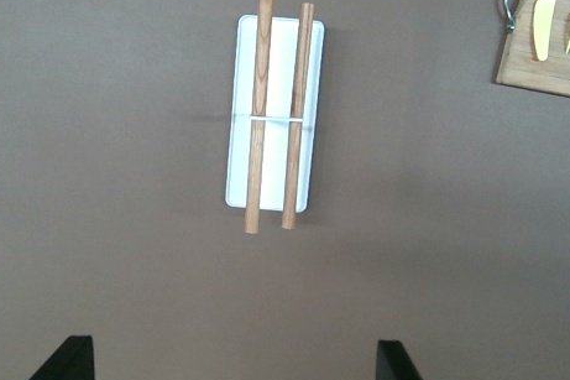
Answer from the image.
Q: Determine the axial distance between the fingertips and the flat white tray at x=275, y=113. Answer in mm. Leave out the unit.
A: 381
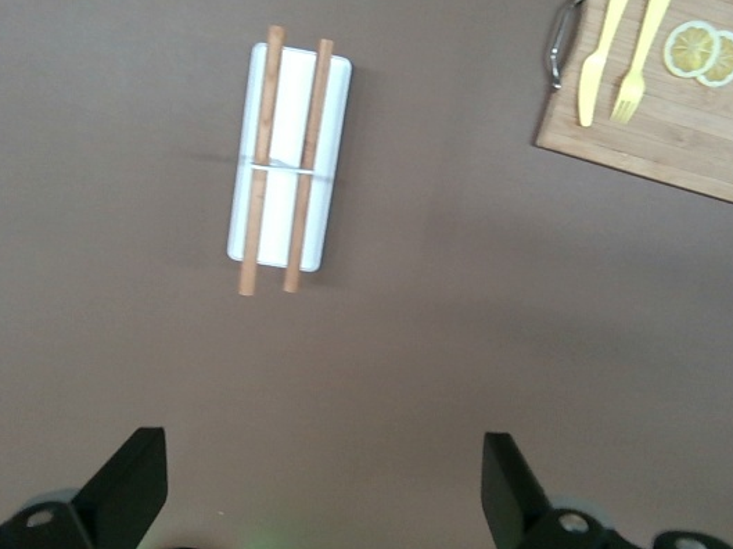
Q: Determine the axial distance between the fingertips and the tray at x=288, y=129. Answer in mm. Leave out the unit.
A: 366
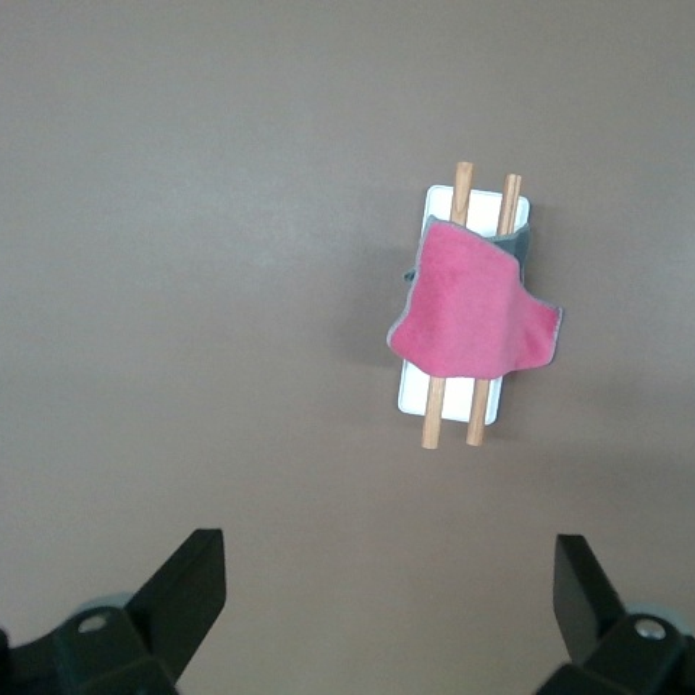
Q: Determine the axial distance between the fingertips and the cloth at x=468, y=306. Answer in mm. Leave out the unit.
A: 318
